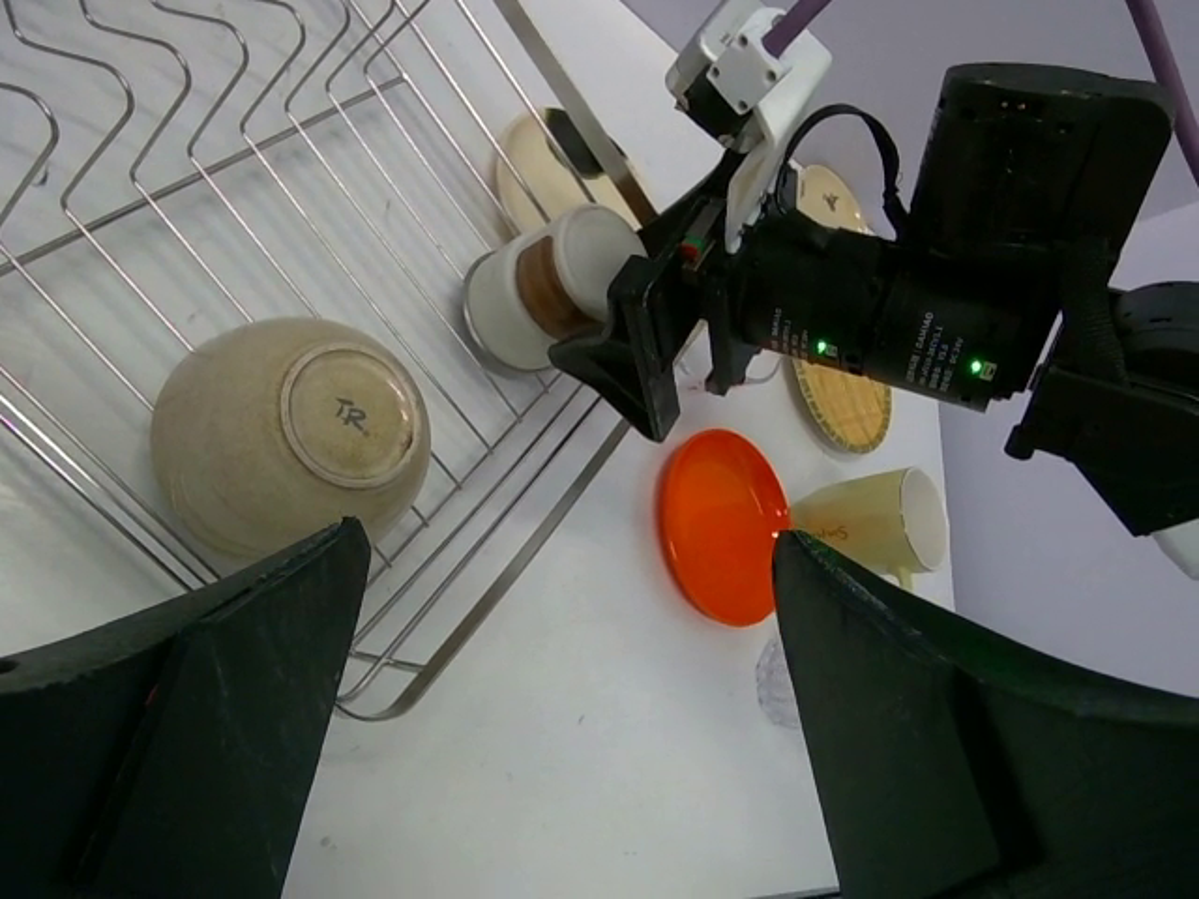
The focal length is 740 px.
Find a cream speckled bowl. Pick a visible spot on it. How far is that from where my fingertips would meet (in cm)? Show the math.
Where the fingertips would meet: pixel (567, 541), depth ~ 14.9 cm
Cream speckled bowl: pixel (289, 429), depth ~ 27.4 cm
Ahead = object depth - fingertip depth = 27.4 - 14.9 = 12.5 cm
Right of the fingertips ~ -10.9 cm
Down from the fingertips ~ -2.7 cm
Straight-line distance = sqrt(ahead**2 + right**2 + down**2) = sqrt(12.5**2 + (-10.9)**2 + (-2.7)**2) = 16.8 cm
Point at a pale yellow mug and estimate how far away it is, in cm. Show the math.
Pixel: (885, 519)
Opposite edges: (834, 485), (947, 548)
Apparent size = sqrt((947 - 834)**2 + (548 - 485)**2) = 129 px
Actual size ~ 10.0 cm
Depth = focal length * actual size / apparent size = 740 * 10.0 / 129 = 57.4 cm
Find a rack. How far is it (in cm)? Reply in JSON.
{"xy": [222, 163], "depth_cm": 36.7}
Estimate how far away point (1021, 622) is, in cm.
81.1
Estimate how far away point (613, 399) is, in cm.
37.1
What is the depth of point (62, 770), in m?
0.07
